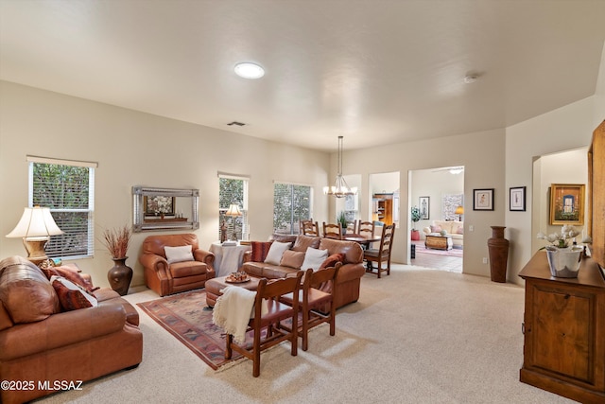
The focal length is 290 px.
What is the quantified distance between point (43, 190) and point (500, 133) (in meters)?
7.91

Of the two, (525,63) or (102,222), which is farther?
(102,222)

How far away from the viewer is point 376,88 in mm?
3854

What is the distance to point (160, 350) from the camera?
2883mm

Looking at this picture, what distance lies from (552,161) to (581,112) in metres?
1.70

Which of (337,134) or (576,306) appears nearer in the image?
(576,306)

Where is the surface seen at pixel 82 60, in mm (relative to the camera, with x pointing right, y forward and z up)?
(-2436, 3213, 1572)

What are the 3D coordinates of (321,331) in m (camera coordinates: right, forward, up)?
(0.22, 3.34, -1.49)

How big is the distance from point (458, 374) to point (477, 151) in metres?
4.91

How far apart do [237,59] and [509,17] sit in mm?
2489

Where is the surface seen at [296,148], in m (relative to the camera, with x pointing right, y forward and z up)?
(-0.17, 7.79, 1.45)

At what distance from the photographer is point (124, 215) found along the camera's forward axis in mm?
4926

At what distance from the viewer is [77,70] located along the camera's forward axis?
3479 mm

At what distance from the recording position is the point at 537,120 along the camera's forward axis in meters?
4.98

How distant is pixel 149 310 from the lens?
12.9 feet

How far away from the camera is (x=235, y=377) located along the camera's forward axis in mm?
2439

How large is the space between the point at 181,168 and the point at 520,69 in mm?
5399

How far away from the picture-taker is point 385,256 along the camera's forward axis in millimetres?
6230

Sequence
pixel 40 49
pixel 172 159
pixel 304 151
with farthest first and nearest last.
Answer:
pixel 304 151 > pixel 172 159 > pixel 40 49

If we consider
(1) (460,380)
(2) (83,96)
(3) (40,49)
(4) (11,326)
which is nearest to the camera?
(4) (11,326)

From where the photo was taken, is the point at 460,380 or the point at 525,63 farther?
the point at 525,63

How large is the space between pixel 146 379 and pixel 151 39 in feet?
9.99

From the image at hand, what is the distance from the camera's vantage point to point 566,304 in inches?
90.4
